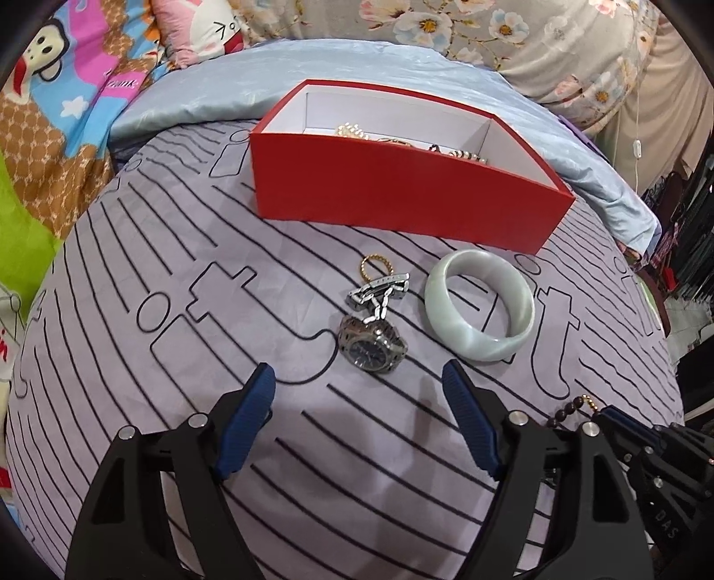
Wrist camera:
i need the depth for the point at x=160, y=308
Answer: approx. 5.1 in
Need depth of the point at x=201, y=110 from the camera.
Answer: approx. 10.4 in
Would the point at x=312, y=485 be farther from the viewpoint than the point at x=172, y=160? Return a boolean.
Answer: false
